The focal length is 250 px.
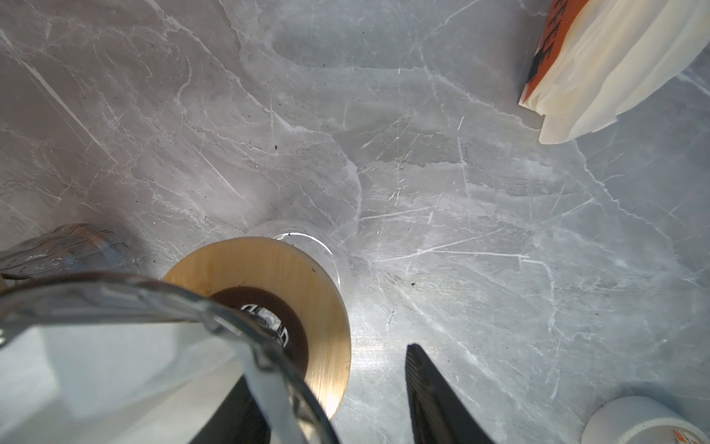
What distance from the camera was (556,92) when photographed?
0.188 meters

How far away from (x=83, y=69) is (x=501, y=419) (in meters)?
0.508

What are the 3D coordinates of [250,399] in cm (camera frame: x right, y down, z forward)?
(-2.6, 4.7, 6.8)

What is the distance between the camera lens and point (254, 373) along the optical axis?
6.5cm

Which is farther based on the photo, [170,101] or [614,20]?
[170,101]

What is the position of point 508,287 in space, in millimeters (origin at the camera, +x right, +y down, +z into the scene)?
(148, 62, 228)

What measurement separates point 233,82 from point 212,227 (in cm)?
13.0

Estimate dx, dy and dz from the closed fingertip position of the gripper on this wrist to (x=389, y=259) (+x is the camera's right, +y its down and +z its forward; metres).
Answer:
(0.041, -0.011, 0.138)

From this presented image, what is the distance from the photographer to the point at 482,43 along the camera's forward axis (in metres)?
0.220

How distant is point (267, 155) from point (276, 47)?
0.304ft

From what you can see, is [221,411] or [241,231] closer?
[221,411]

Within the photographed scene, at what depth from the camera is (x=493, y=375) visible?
0.232m

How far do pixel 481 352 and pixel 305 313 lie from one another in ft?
0.662

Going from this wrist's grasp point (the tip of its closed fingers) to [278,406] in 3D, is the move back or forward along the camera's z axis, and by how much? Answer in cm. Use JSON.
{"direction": "back", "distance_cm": 3.0}

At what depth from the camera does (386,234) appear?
0.232 metres

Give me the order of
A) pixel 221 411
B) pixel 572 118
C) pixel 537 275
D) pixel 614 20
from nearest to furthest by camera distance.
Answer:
1. pixel 221 411
2. pixel 614 20
3. pixel 572 118
4. pixel 537 275

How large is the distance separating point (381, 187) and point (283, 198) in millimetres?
93

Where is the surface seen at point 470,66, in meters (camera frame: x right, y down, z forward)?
(0.110, -0.124, 0.221)

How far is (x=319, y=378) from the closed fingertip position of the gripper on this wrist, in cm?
3.2

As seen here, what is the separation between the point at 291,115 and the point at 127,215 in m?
0.188

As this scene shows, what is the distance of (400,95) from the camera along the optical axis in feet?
0.740

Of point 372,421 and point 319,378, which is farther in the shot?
point 372,421

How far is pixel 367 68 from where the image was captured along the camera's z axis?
0.742 ft

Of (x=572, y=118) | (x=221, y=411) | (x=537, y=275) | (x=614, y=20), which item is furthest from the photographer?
(x=537, y=275)

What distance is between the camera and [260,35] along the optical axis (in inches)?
9.07

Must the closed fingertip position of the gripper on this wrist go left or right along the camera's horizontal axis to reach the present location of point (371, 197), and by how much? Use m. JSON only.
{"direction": "right", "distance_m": 0.024}

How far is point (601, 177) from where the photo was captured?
219 millimetres
